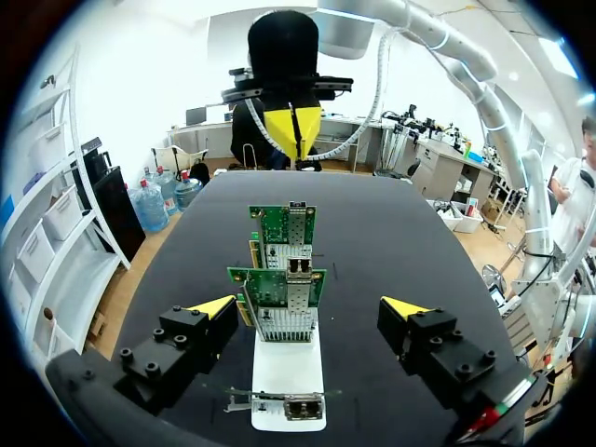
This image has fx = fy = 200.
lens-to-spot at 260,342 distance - 21 centimetres
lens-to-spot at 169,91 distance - 169 centimetres
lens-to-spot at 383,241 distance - 38 centimetres
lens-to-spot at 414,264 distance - 33 centimetres
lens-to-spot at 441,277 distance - 31 centimetres
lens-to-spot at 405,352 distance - 7 centimetres
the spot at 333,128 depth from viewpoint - 258 centimetres
